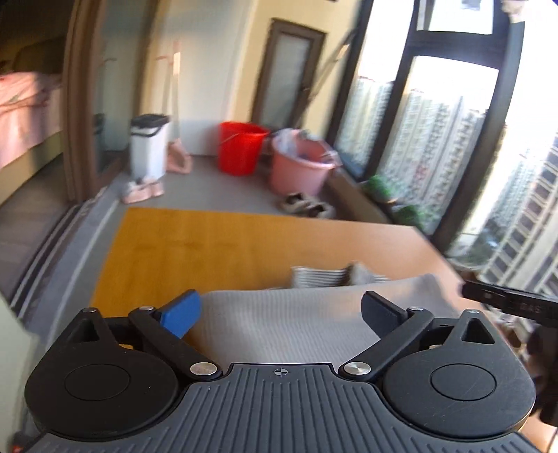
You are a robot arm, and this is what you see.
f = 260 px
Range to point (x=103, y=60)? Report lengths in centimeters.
approximately 110.9 centimeters
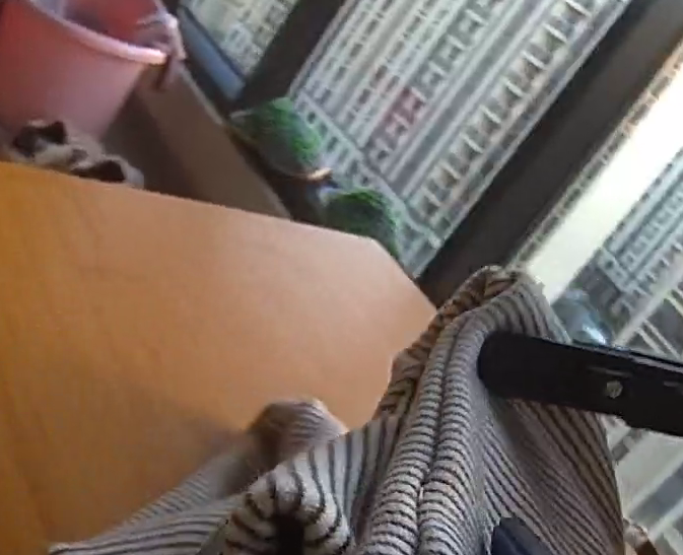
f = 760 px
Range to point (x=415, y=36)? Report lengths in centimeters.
approximately 137.3 centimeters
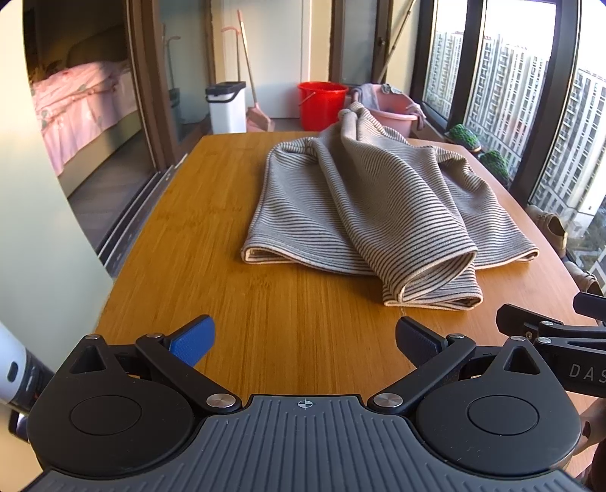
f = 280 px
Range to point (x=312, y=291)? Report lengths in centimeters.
approximately 24.5 centimeters
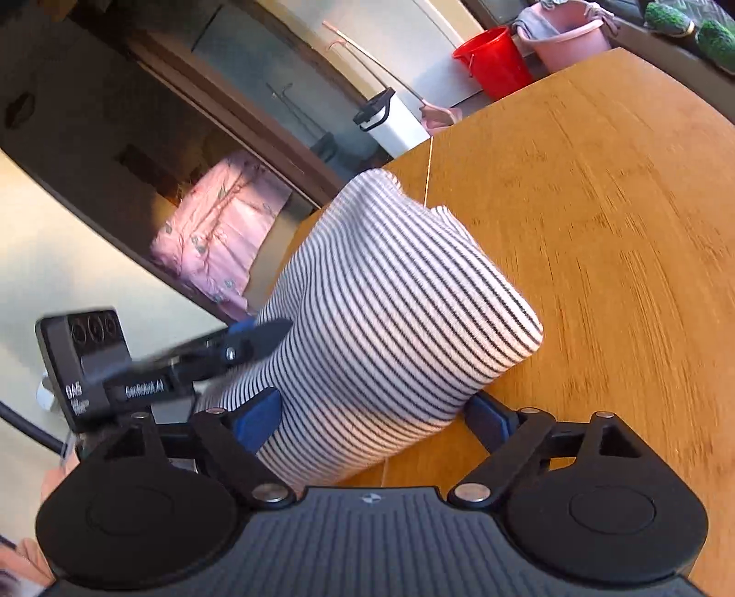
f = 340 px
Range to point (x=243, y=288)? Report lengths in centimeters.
approximately 157.3 centimeters
